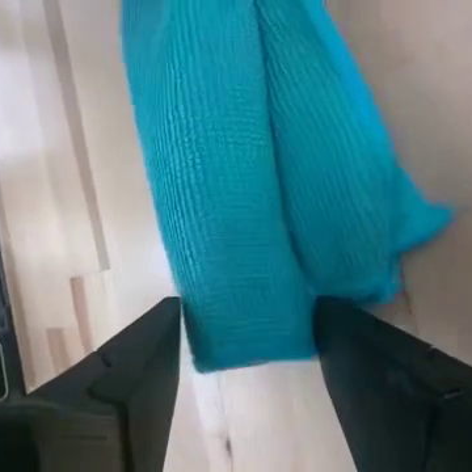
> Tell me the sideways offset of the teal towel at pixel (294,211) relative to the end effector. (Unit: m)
Right 0.01 meters.
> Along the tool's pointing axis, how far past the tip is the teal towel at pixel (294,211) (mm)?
About 7 millimeters.
